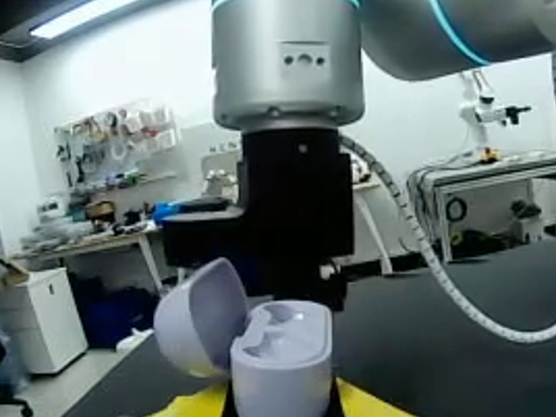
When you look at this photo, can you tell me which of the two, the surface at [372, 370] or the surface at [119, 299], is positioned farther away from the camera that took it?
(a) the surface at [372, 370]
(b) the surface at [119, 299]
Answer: b
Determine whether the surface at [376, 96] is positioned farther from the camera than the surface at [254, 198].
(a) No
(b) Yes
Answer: b
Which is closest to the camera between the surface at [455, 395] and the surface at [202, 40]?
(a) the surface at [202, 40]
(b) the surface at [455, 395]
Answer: b
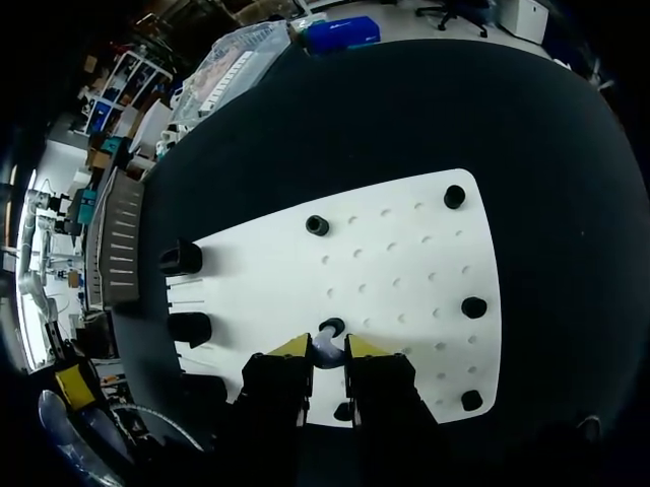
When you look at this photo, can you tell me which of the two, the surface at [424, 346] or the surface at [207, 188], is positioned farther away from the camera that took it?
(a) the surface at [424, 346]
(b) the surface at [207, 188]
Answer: b
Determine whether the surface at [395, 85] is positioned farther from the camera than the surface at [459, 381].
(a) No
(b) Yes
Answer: b
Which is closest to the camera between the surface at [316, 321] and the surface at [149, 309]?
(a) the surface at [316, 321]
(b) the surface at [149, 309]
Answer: a
